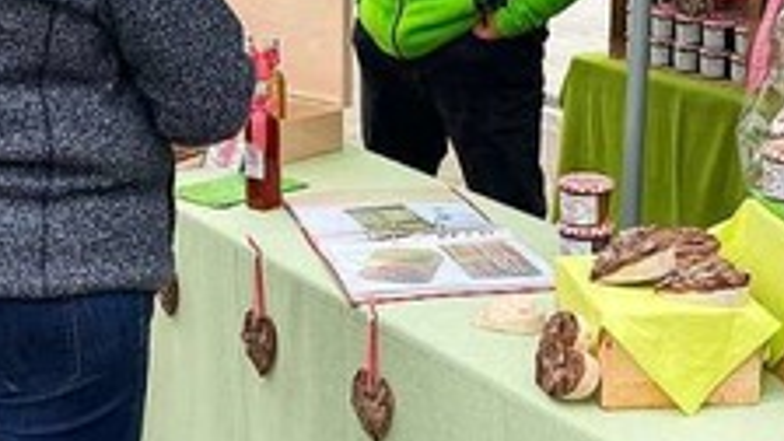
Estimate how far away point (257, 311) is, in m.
2.799
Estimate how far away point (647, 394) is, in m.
2.094
